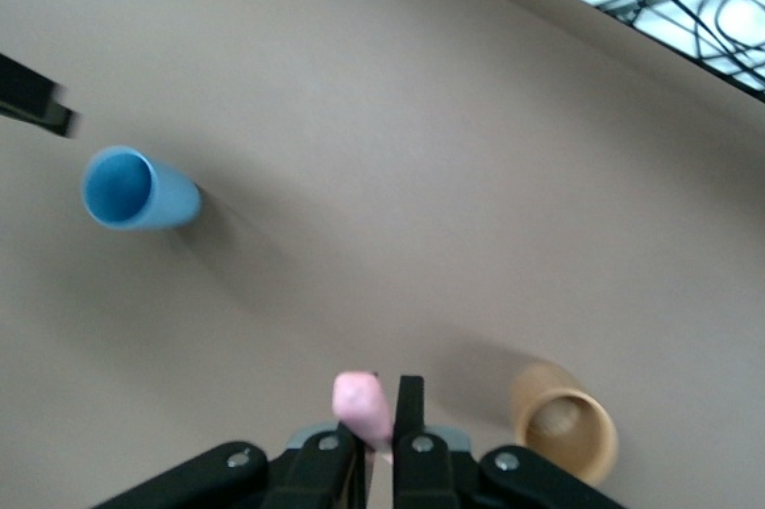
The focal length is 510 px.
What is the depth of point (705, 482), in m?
0.52
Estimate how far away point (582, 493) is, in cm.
9.9
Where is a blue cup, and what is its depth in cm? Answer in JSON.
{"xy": [133, 192], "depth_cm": 56.2}
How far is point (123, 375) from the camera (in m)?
0.60
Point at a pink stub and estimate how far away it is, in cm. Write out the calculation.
Position in the image: (361, 407)
Endpoints: (362, 372), (362, 438)
Size in pixels = 438 - 372 = 66 px
Real size ≈ 1.6 cm
Distance = focal length × real size / size in pixels = 510 × 1.6 / 66 = 12.4 cm
